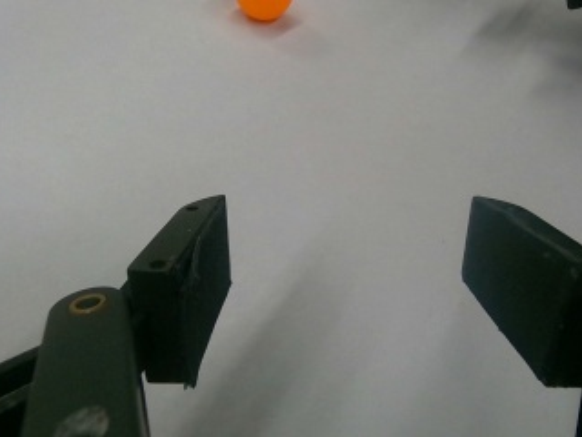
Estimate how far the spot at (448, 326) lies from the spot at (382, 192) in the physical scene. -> Approx. 6.9 centimetres
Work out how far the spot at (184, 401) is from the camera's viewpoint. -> Approx. 12.8 centimetres
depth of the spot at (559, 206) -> Approx. 20.0 centimetres
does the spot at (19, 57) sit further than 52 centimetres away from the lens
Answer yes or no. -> No
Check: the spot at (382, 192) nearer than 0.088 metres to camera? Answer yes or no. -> No
